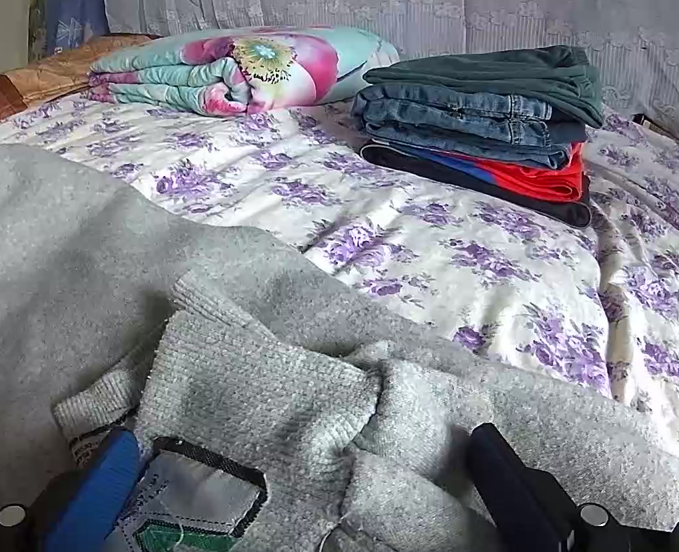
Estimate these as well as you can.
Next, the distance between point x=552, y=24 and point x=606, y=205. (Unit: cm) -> 37.7 cm
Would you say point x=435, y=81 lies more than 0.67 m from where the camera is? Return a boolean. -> false
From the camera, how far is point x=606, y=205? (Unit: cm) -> 45.4 cm
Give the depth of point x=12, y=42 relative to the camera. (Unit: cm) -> 109.9 cm
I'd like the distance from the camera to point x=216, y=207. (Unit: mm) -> 302 mm
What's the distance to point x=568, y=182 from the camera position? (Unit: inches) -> 14.6 in
